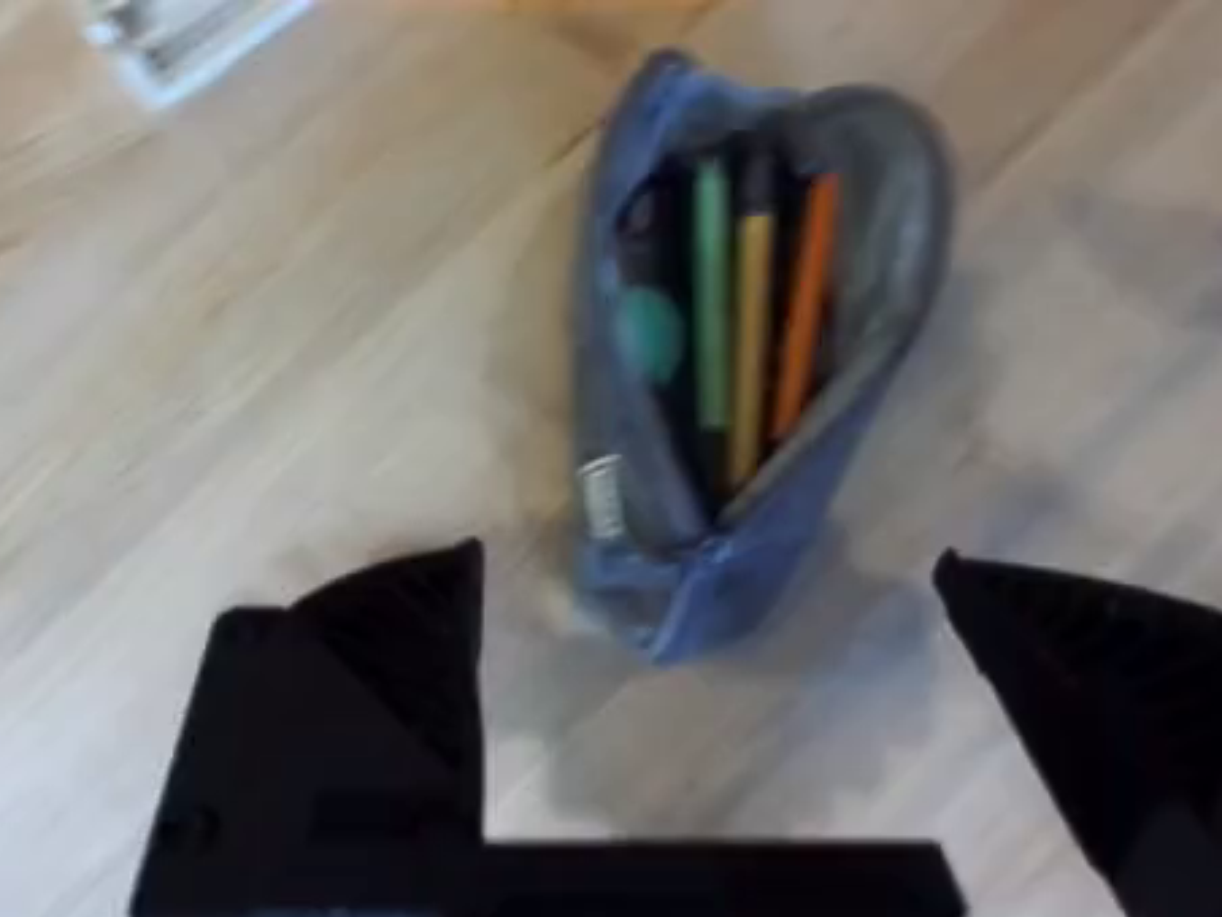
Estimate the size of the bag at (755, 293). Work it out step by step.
True span ≈ 22.8 cm
Opposite edges: (690, 656), (792, 92)
Span in pixels = √((792 − 690)² + (656 − 92)²) = 573 px
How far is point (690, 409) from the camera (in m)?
0.379
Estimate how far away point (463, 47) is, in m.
0.436
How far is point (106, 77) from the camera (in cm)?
45.0
